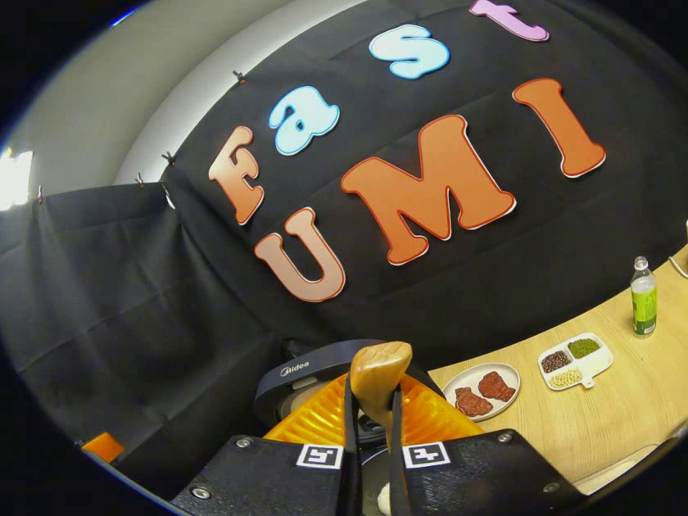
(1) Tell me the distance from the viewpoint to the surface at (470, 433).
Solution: 0.069 meters
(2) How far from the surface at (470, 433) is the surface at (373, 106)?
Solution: 0.748 meters
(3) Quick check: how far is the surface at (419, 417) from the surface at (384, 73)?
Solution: 0.796 meters
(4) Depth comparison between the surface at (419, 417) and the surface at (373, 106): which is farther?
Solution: the surface at (373, 106)
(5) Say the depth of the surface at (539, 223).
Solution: 0.504 meters
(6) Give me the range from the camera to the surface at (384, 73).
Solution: 0.539 meters
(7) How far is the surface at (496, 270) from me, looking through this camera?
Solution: 0.588 meters
